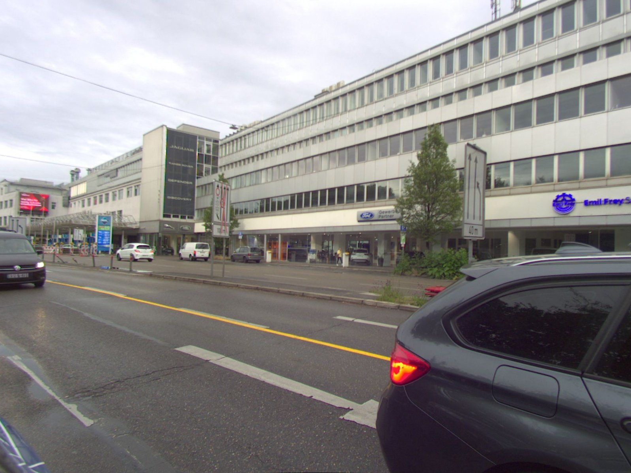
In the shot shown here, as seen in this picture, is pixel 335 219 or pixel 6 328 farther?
pixel 335 219

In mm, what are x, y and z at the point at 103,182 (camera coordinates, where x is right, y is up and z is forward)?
(-42926, 10742, 79893)

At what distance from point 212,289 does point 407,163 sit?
22.0 meters

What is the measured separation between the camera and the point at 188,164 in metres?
61.3

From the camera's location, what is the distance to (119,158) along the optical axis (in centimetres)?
7420

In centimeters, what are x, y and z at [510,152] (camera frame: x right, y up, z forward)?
(1217, 511, 2452)

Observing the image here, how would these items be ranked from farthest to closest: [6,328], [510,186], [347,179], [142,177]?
1. [142,177]
2. [347,179]
3. [510,186]
4. [6,328]

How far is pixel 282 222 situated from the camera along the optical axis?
43301 mm

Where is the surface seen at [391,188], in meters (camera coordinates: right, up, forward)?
(6.69, 4.09, 34.64)

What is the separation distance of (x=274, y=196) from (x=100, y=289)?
32986 mm

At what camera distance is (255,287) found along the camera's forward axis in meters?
12.3

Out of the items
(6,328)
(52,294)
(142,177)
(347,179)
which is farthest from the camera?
(142,177)

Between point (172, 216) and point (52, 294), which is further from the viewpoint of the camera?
point (172, 216)

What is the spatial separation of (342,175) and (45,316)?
98.9 ft

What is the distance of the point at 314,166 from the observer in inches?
1581

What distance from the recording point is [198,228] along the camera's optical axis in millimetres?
60260

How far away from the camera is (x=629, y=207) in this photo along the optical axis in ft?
64.9

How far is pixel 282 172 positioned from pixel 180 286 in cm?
3559

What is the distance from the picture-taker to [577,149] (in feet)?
71.3

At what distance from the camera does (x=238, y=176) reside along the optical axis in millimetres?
51534

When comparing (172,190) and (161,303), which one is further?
(172,190)

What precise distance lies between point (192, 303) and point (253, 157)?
48.3 metres

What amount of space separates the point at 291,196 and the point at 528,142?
2637cm
